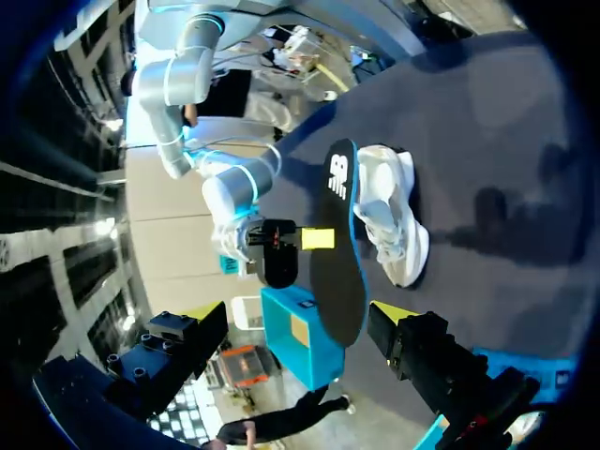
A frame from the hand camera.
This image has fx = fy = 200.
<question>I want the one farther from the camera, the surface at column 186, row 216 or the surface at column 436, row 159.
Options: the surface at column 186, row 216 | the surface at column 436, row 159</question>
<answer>the surface at column 186, row 216</answer>
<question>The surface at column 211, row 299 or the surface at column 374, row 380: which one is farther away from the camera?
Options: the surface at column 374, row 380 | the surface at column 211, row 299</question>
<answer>the surface at column 211, row 299</answer>
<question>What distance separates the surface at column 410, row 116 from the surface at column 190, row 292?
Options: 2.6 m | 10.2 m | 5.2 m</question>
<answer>2.6 m</answer>
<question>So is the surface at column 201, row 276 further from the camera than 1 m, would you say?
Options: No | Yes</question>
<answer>Yes</answer>
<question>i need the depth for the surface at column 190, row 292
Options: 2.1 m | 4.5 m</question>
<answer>2.1 m</answer>
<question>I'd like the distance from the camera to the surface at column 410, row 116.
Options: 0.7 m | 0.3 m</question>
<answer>0.3 m</answer>
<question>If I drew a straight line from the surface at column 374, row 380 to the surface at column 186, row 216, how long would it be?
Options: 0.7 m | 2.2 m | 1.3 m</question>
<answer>2.2 m</answer>
